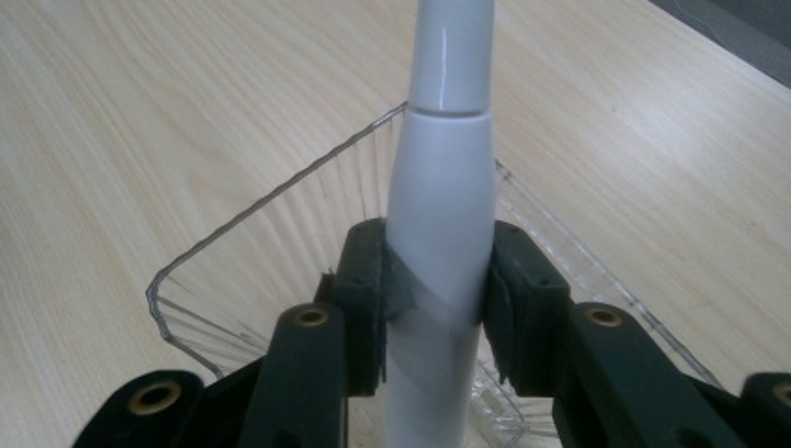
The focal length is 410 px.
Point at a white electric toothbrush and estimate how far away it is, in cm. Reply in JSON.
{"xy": [439, 232], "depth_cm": 8.3}
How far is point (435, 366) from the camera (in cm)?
9.4
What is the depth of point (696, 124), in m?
0.259
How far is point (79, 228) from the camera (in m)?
0.221
